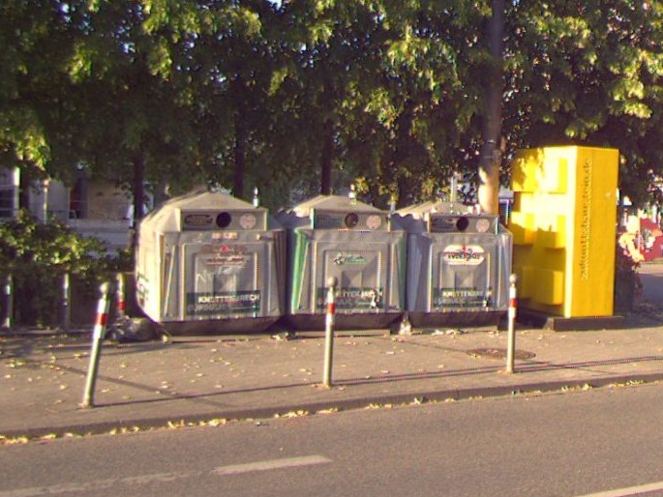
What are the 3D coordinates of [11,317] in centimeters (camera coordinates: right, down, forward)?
(-366, 76, 1162)

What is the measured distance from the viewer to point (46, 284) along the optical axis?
11.8 m

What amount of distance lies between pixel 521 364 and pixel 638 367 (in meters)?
1.25

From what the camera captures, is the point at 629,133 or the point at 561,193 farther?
the point at 629,133

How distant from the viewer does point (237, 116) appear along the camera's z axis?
1360cm

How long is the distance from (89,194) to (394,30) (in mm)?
70266

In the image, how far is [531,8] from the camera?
1261cm

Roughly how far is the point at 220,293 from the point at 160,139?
284 centimetres

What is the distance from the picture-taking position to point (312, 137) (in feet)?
42.2

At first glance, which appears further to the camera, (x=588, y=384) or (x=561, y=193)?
(x=561, y=193)

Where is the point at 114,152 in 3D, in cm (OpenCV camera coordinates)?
(-265, -115, 1222)

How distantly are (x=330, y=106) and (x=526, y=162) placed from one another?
308 centimetres

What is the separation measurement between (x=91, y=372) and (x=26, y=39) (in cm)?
452

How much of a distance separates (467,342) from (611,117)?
5.41 metres

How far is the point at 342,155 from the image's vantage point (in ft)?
51.8

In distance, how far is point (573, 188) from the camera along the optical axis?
12.8 metres

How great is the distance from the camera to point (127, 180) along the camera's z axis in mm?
13221

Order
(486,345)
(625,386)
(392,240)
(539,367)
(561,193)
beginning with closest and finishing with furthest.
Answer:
(625,386) < (539,367) < (486,345) < (392,240) < (561,193)

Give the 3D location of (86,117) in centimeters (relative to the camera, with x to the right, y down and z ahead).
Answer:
(-290, -152, 1190)

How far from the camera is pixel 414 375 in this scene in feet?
29.3

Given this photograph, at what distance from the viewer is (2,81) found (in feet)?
39.0

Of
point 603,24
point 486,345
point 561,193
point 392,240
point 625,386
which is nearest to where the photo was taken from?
point 625,386

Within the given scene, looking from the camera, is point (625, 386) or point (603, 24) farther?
point (603, 24)
